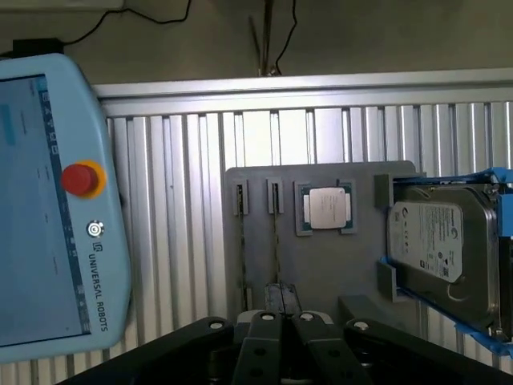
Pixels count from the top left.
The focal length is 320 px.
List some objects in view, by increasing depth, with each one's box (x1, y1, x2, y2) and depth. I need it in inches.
1. hard disk drive: [387, 181, 512, 342]; 9.4 in
2. blue tablet controller: [0, 55, 130, 363]; 12.3 in

